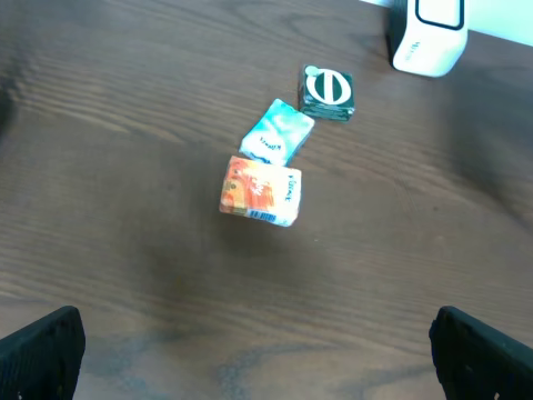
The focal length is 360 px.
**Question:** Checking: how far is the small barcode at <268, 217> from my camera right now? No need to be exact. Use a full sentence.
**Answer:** From where the picture was taken, the small barcode at <268, 217> is about 14 inches away.

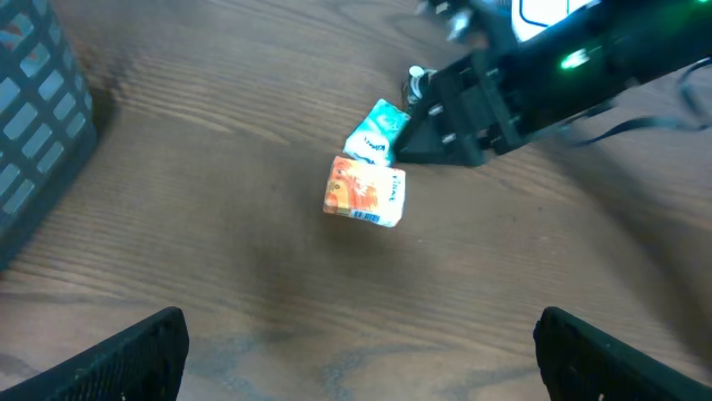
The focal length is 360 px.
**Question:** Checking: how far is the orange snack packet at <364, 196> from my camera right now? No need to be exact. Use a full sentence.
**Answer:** From where the picture was taken, the orange snack packet at <364, 196> is about 13 inches away.

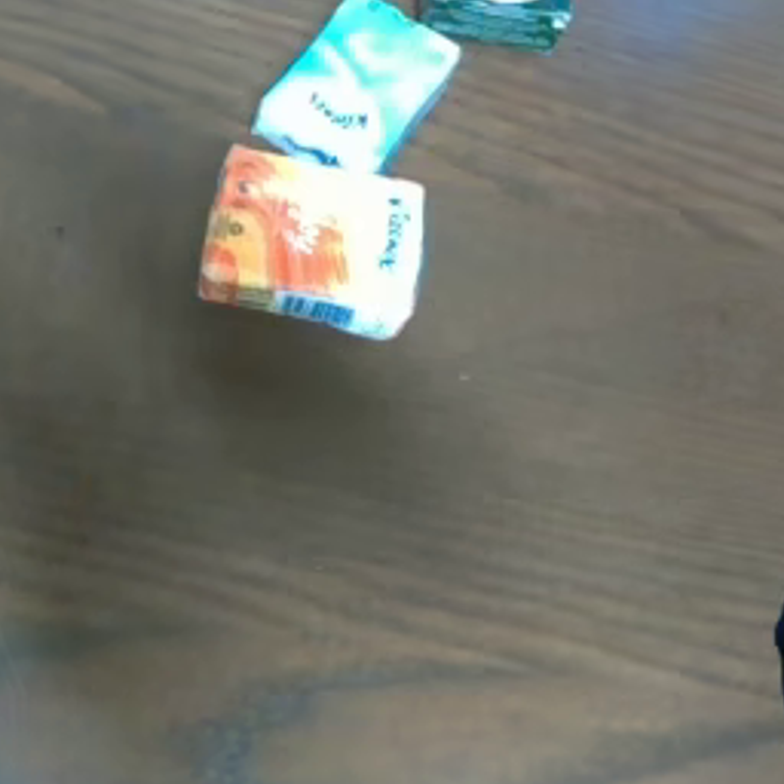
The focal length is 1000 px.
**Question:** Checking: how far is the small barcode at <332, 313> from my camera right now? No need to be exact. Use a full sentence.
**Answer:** From where the picture was taken, the small barcode at <332, 313> is about 14 inches away.

